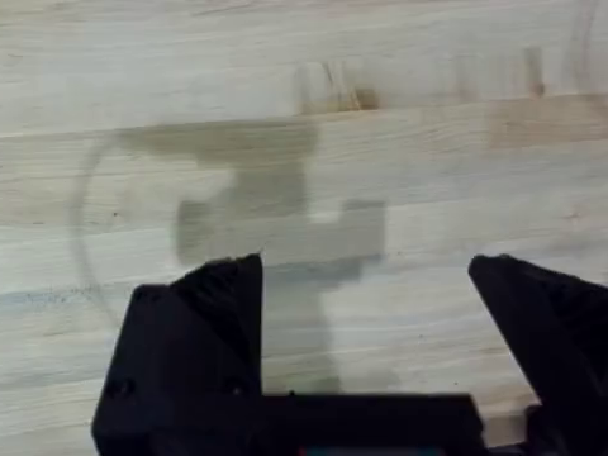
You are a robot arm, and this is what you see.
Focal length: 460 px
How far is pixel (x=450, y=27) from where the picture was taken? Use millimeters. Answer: About 443 millimeters
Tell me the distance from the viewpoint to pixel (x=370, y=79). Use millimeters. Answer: About 435 millimeters
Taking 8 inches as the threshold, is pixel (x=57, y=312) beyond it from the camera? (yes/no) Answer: Yes
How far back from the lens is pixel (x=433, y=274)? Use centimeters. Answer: About 47.1 centimeters
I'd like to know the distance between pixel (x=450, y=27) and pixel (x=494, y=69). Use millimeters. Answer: About 58 millimeters
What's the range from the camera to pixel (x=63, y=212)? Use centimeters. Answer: About 39.7 centimeters
